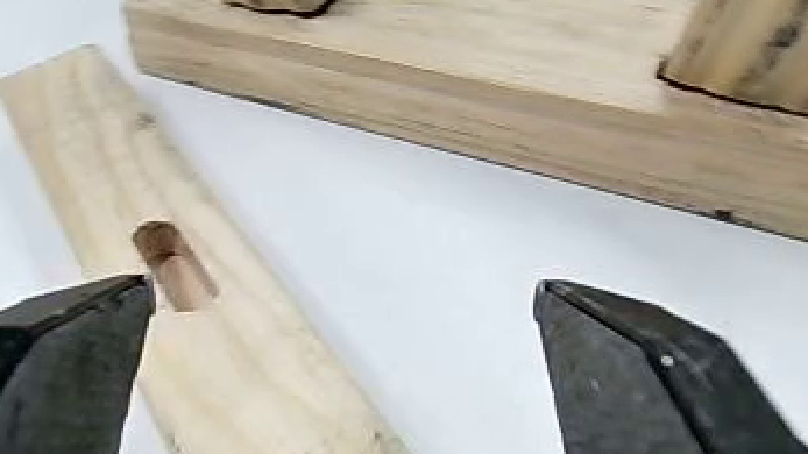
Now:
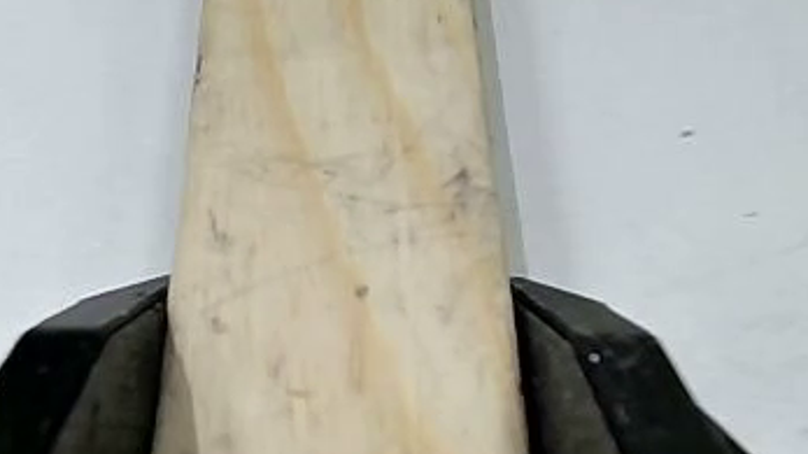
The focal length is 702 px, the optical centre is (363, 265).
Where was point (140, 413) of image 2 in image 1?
on the gripper
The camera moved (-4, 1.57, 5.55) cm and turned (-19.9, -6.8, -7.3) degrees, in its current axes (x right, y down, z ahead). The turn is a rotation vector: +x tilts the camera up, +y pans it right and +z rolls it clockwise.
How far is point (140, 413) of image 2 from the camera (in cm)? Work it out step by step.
In image 1: it moves with the camera, so can't triangulate
Estimated depth ≈ 7.6 cm
